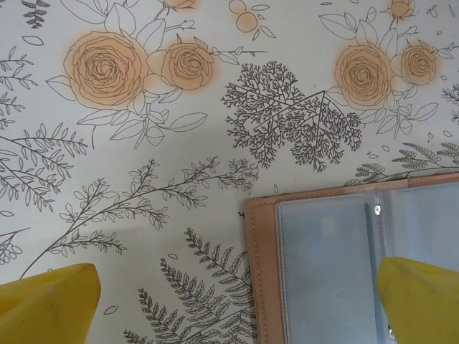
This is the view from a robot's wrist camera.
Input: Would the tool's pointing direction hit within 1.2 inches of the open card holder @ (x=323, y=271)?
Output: No.
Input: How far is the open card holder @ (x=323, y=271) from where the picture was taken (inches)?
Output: 6.2 inches.
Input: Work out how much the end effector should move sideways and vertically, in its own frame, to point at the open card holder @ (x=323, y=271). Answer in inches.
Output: 2.0 inches right, 1.9 inches down.
